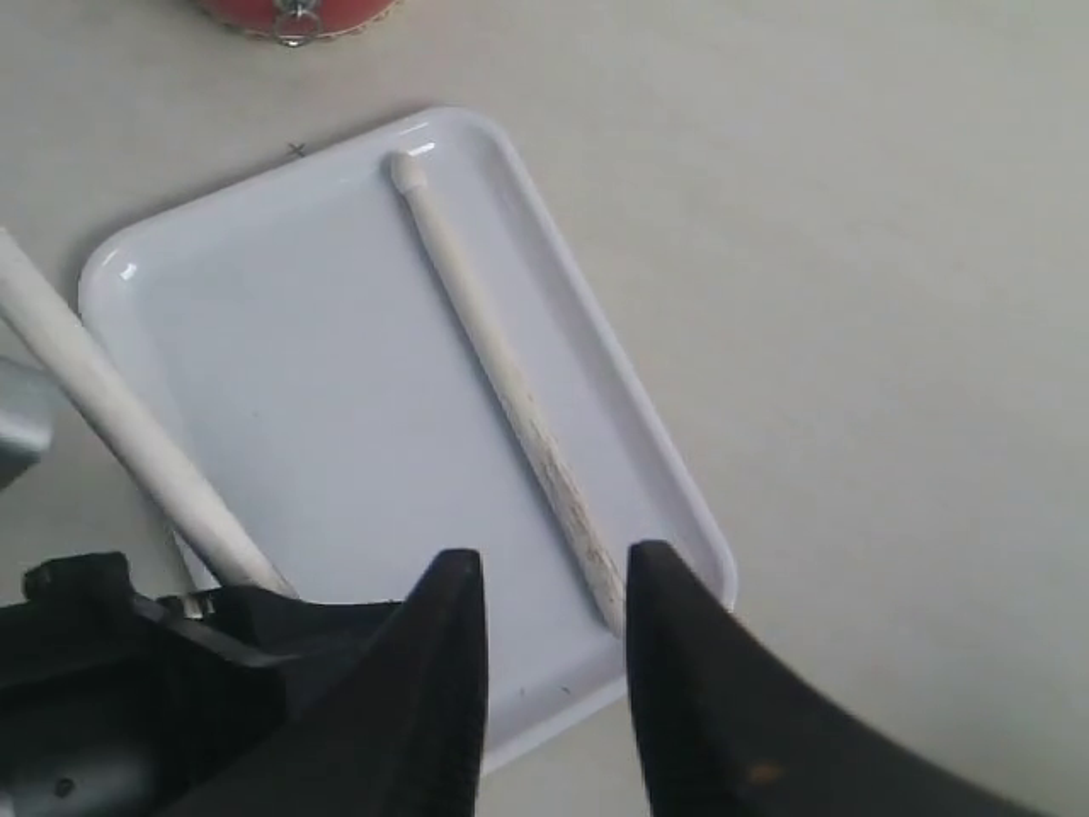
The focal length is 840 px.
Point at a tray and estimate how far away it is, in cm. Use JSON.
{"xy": [274, 314], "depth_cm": 36.5}
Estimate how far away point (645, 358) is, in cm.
37.9
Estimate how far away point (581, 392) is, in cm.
37.1
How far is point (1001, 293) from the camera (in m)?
0.406
